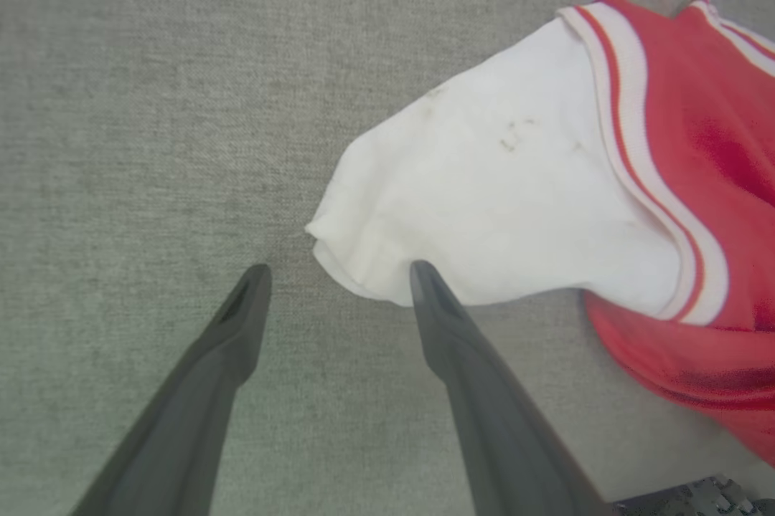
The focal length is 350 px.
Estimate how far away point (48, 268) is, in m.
0.105
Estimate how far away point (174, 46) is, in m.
0.110
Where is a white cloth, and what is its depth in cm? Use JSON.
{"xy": [475, 188], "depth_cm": 12.2}
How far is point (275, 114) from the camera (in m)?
0.114
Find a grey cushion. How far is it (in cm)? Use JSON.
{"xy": [127, 130], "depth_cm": 10.8}
